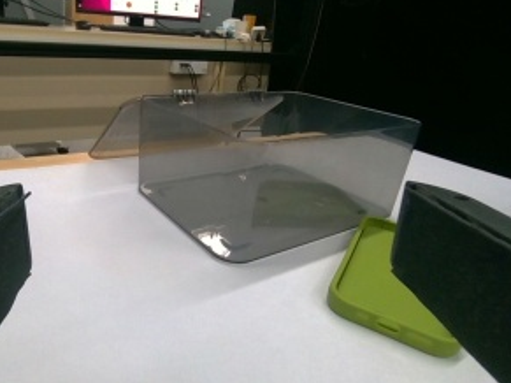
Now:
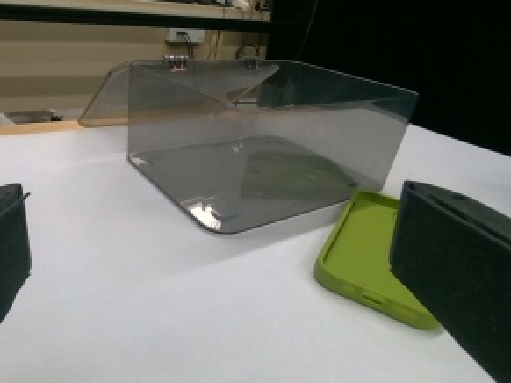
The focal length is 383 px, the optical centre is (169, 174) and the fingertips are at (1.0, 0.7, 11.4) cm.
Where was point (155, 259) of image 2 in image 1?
[169, 288]
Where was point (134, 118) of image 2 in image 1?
[144, 150]
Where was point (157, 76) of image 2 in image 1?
[165, 109]
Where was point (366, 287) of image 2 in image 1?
[379, 314]
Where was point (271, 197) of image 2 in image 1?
[281, 225]
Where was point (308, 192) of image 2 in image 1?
[317, 220]
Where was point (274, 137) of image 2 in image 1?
[282, 166]
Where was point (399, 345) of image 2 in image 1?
[417, 373]
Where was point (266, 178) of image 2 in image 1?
[275, 206]
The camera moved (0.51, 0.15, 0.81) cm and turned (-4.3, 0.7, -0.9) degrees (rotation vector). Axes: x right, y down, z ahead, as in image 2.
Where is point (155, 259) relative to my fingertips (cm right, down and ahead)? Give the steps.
Same point in image 1: (169, 288)
Lens distortion: small
With the camera's turn undone = (169, 288) rotated by (4.3, -0.7, 0.9) degrees = (163, 257)
Disparity in x = 163 - 155 = 8 px, too small to triangulate
Estimated depth ≈ 25.4 cm
Right of the camera = (x - centre x) · depth / focal length = (155 - 169) · 25.4 / 383 = -0.9 cm
Down from the camera = (y - centre y) · depth / focal length = (259 - 174) · 25.4 / 383 = 5.6 cm
From the fingertips = (right, down, depth) - fingertips = (-0.9, 5.6, 25.4) - (1.0, 0.7, 11.4) = (-1.9, 4.9, 14.0) cm
Between the fingers? no
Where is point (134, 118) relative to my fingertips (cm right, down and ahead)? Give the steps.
Same point in image 1: (144, 150)
Lens distortion: small
With the camera's turn undone = (144, 150) rotated by (4.3, -0.7, 0.9) degrees = (140, 120)
Disparity in x = 140 - 134 = 6 px, too small to triangulate
Estimated depth ≈ 35.6 cm
Right of the camera = (x - centre x) · depth / focal length = (134 - 169) · 35.6 / 383 = -3.3 cm
Down from the camera = (y - centre y) · depth / focal length = (118 - 174) · 35.6 / 383 = -5.2 cm
From the fingertips = (right, down, depth) - fingertips = (-3.3, -5.2, 35.6) - (1.0, 0.7, 11.4) = (-4.3, -5.9, 24.2) cm
Between the fingers? no
